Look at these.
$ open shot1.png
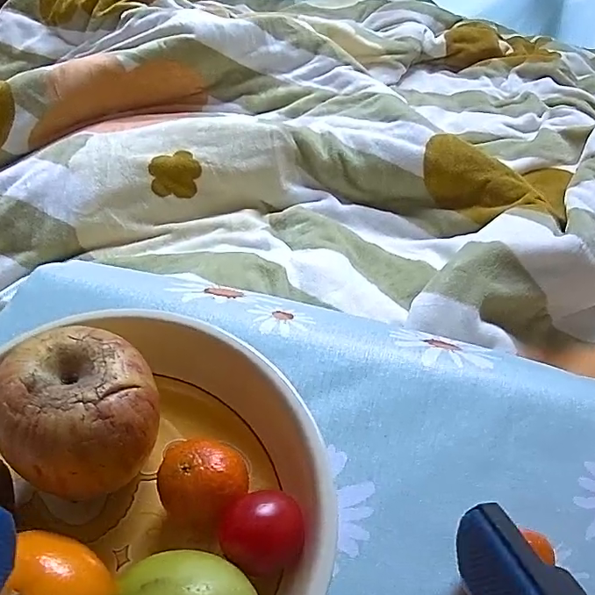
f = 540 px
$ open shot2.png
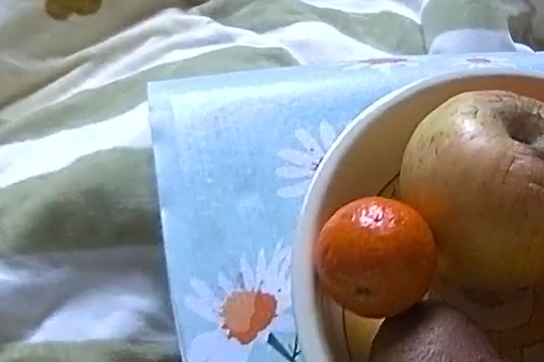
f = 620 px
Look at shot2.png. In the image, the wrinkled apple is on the right.
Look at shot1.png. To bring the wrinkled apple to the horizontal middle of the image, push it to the right.
